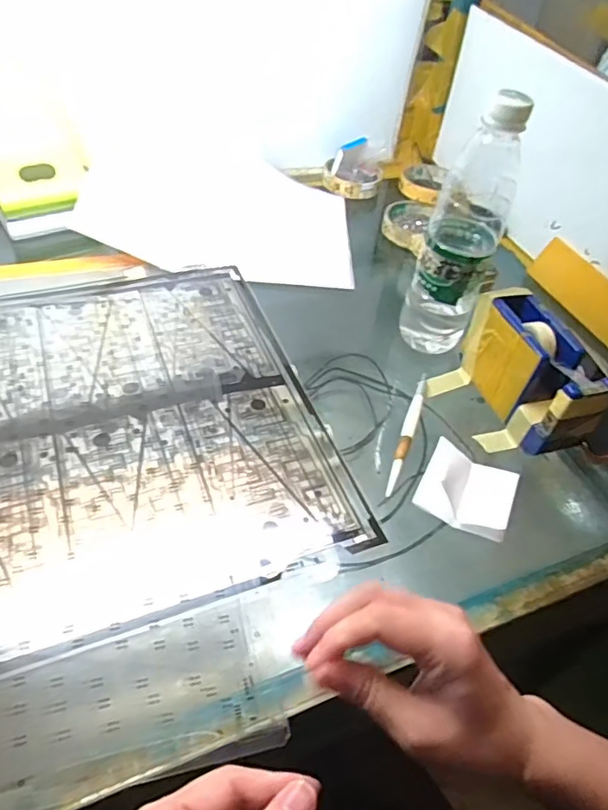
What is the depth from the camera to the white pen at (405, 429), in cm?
46.0
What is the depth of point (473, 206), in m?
0.449
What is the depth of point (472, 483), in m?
0.395
